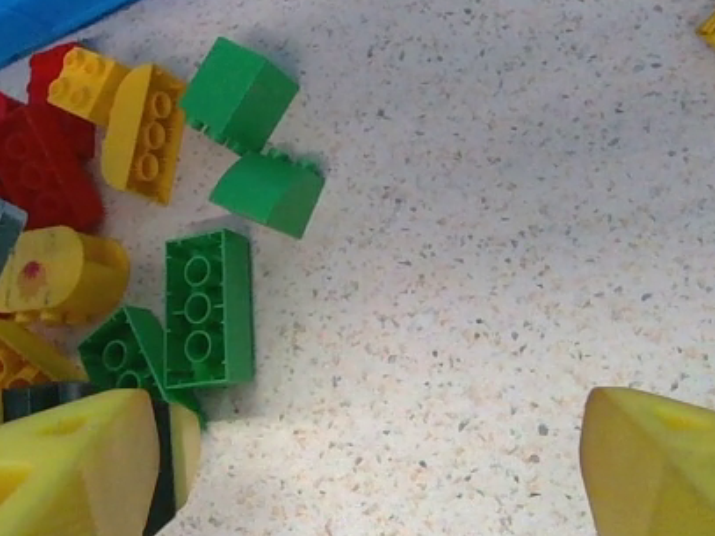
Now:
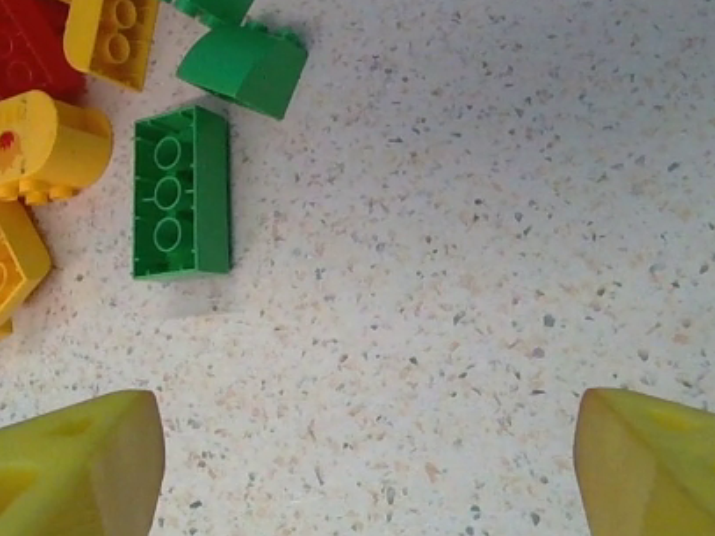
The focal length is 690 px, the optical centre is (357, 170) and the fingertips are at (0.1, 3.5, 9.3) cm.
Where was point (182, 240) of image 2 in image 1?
[212, 352]
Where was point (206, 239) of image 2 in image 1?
[233, 350]
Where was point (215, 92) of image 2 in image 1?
[240, 213]
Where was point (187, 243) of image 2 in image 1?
[216, 354]
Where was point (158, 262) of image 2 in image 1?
[189, 372]
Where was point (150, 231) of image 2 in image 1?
[181, 343]
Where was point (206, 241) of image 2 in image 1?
[233, 352]
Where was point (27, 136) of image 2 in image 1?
[52, 269]
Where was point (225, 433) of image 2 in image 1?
[245, 531]
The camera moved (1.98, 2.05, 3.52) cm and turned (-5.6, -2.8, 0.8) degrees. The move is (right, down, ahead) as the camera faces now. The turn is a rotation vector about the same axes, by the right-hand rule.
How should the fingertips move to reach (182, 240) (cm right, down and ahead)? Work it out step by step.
In image 1: (212, 352)
Lens distortion: small
Without the rotation = (212, 352) rotated by (5.6, 2.8, -0.8) degrees = (252, 282)
Shift in x = 252 - 182 = 70 px
Pixels from centre = 252 - 357 = -105 px
Depth = (focal length * move right - pixels from centre * move ahead) / shift = (690 * 1.98 - (-105) * 3.52) / 70 = (1366.2 - (-369.6)) / 70 = 1735.8 / 70 = 24.8 cm
Right of the camera = (x - centre x) * depth / focal length = (182 - 357) * 24.8 / 690 = -6.3 cm
Down from the camera = (y - centre y) * depth / focal length = (240 - 170) * 24.8 / 690 = 2.5 cm
Offset = (right, down, depth) - fingertips = (-6.3, 2.5, 24.8) - (0.1, 3.5, 9.3) = (-6.4, -1.0, 15.5) cm
Is that point where the fingertips would close? no
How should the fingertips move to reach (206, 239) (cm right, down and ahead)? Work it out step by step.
In image 1: (233, 350)
Lens distortion: small
Without the rotation = (233, 350) rotated by (5.6, 2.8, -0.8) degrees = (272, 280)
Shift in x = 272 - 206 = 66 px
Pixels from centre = 272 - 357 = -85 px
Depth = (focal length * move right - pixels from centre * move ahead) / shift = (690 * 1.98 - (-85) * 3.52) / 66 = (1366.2 - (-299.2)) / 66 = 1665.4 / 66 = 25.2 cm
Right of the camera = (x - centre x) * depth / focal length = (206 - 357) * 25.2 / 690 = -5.5 cm
Down from the camera = (y - centre y) * depth / focal length = (239 - 170) * 25.2 / 690 = 2.5 cm
Offset = (right, down, depth) - fingertips = (-5.5, 2.5, 25.2) - (0.1, 3.5, 9.3) = (-5.6, -1.0, 15.9) cm
Is that point where the fingertips would close? no
